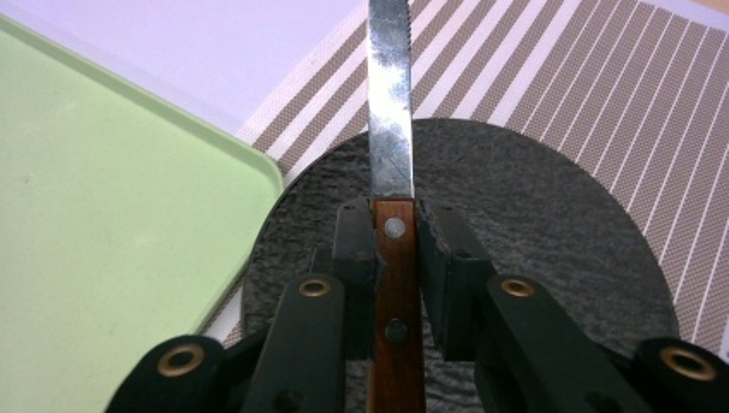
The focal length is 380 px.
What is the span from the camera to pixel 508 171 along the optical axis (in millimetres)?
216

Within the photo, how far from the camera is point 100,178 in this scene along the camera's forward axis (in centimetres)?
24.1

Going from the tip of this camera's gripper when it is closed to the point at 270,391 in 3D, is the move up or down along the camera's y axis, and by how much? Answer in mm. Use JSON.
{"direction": "down", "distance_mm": 17}

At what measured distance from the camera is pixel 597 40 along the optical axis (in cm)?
27.6

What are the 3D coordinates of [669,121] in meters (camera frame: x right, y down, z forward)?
(0.204, -0.056, 0.248)

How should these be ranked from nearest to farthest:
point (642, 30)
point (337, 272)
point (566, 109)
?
point (337, 272), point (566, 109), point (642, 30)

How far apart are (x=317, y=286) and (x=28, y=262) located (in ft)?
0.808

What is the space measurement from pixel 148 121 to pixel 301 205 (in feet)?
0.448

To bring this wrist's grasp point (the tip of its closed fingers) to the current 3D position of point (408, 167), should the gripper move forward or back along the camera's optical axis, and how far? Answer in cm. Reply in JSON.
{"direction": "back", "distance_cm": 1.9}

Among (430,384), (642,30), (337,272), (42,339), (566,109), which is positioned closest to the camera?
(337,272)

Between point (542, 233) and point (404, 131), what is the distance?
144 mm

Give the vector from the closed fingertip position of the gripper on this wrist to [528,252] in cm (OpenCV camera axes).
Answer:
(8.0, 1.8, 8.8)

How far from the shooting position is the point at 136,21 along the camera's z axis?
1.009 feet

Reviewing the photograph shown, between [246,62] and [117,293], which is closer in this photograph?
[117,293]

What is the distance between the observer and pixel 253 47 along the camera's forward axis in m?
0.287

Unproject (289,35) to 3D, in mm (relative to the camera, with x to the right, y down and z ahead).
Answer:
(-58, -133, 290)

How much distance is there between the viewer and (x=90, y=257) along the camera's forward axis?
219 millimetres

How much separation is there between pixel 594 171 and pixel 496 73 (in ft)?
0.310

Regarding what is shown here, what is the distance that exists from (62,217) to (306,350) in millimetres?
254

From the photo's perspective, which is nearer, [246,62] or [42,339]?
[42,339]

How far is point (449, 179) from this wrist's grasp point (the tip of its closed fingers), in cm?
11.6

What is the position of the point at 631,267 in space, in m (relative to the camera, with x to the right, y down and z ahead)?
(0.136, 0.031, 0.188)

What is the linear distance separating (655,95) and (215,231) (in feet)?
1.001

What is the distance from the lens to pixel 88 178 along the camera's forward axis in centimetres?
24.2

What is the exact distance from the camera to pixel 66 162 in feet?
0.814

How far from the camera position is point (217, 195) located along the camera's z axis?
0.229m

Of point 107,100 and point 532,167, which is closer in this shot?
point 532,167
